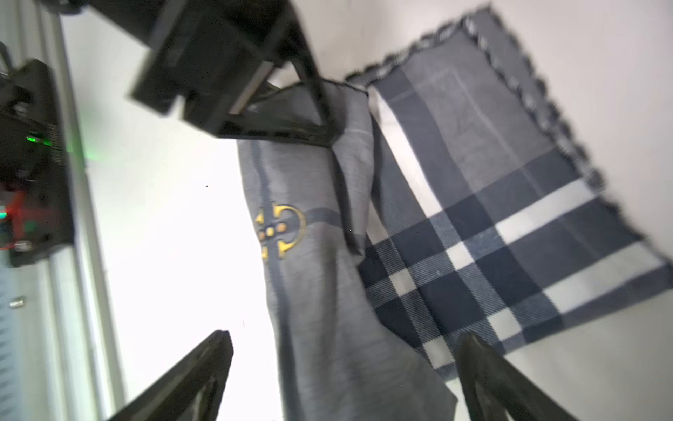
nearer item, the surface at (67, 297) vs the surface at (326, 318) ... the surface at (326, 318)
Euclidean the surface at (143, 191)–the surface at (234, 384) ... 177 millimetres
distance camera to the surface at (143, 191) ... 219 millimetres
the surface at (407, 58) depth estimate ... 173 millimetres
depth at the surface at (234, 384) ... 179 millimetres
the surface at (420, 221) camera distance ... 158 millimetres
the surface at (122, 221) z distance from camera ... 222 millimetres
